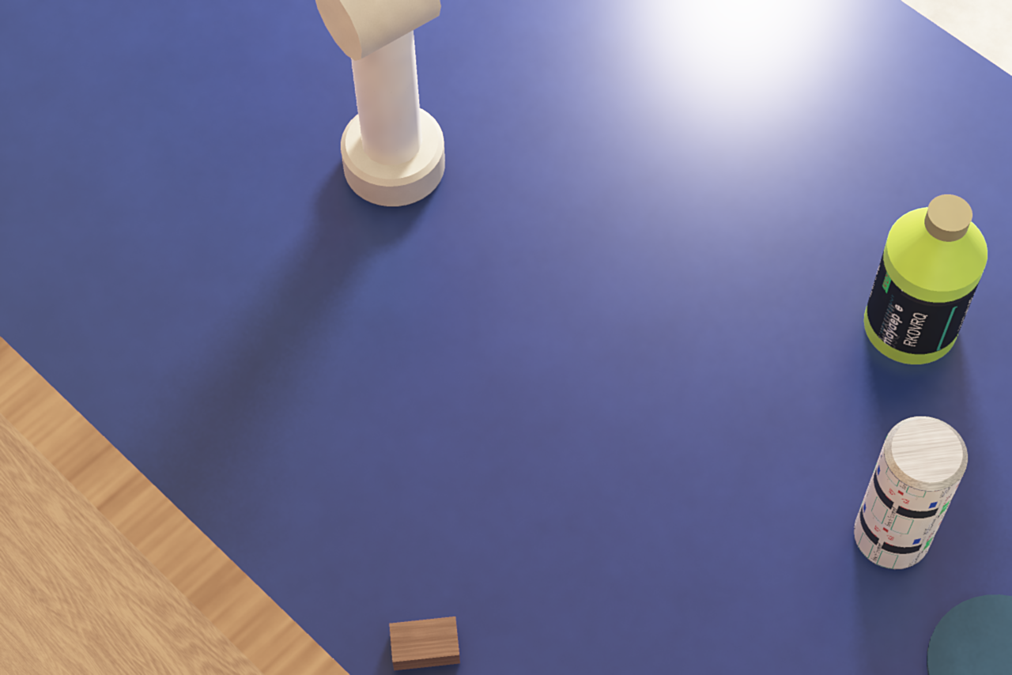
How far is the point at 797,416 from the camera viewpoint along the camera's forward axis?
1351 millimetres

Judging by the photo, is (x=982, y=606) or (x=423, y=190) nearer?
(x=982, y=606)

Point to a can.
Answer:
(910, 492)

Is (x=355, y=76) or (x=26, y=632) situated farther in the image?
(x=355, y=76)

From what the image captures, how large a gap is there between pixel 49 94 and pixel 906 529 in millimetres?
760

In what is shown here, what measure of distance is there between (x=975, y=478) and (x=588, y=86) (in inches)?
17.33

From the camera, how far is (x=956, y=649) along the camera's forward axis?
1.26m

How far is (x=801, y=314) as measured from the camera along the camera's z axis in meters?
1.39

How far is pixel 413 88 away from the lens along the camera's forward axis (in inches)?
53.63

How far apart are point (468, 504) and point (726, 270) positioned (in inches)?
10.78

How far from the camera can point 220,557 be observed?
650 mm

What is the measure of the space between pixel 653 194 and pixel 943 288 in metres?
0.26

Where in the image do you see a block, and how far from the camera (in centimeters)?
(424,643), 124.9 centimeters

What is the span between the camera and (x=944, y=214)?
126.0 cm

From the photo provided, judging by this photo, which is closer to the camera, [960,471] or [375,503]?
[960,471]

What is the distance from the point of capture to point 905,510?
1208 millimetres

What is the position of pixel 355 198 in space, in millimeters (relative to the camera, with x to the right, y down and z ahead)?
(-117, -108, 1450)

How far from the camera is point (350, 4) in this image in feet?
4.12

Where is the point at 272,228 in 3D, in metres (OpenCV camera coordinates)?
(-0.180, -0.084, 1.437)
